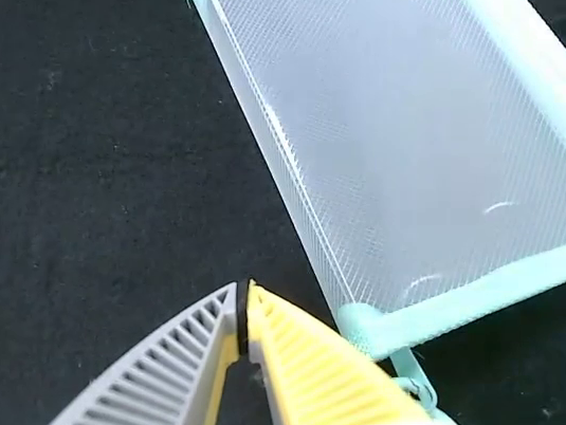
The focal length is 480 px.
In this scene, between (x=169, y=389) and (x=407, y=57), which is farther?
(x=407, y=57)

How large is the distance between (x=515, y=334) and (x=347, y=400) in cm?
10.2

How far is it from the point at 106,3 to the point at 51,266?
122 millimetres

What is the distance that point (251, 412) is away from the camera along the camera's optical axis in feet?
0.494

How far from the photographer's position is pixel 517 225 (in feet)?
0.587

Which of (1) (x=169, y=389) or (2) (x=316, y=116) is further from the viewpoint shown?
(2) (x=316, y=116)

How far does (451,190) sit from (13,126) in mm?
171

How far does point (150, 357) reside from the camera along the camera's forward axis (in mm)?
99

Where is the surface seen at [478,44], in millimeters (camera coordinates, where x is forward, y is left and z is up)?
(211, -84, 72)

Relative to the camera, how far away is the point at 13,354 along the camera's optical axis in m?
0.154

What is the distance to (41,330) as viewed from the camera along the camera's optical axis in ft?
0.517

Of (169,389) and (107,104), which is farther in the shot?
(107,104)

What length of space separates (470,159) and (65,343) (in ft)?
0.528

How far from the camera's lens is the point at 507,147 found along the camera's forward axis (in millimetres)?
192

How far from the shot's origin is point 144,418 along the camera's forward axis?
0.271 feet

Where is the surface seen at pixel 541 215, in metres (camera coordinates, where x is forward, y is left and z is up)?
(0.181, -0.095, -0.001)

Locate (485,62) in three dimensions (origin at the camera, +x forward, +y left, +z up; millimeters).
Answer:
(207, -85, 63)

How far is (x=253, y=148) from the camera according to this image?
188 mm

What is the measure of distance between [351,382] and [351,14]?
17.2 centimetres

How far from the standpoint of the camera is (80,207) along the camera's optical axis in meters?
0.175

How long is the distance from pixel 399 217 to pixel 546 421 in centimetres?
8.0
